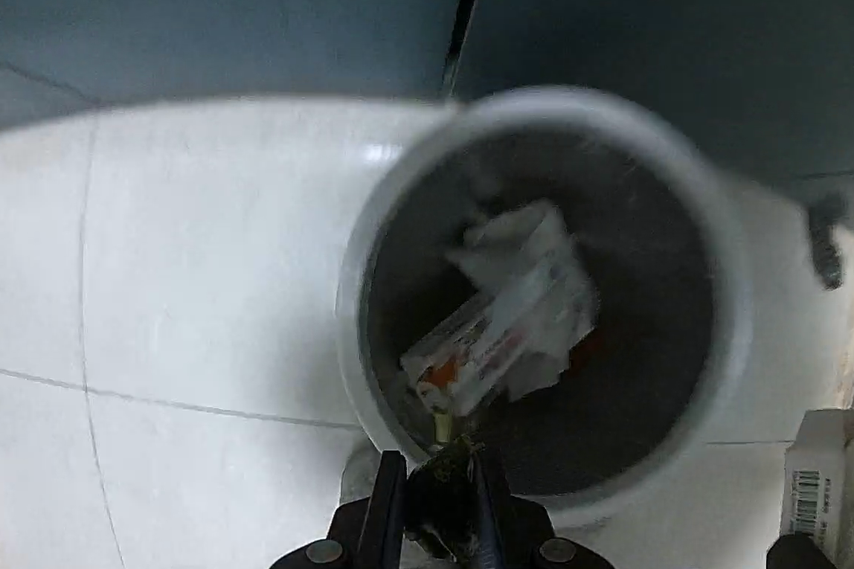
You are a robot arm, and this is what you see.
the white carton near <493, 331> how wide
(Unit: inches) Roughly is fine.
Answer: 2 in
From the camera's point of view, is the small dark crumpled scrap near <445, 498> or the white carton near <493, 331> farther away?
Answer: the white carton
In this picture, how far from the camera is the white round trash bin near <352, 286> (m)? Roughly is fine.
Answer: 0.23 m
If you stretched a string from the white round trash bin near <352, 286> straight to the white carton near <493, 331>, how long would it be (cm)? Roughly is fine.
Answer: 10 cm
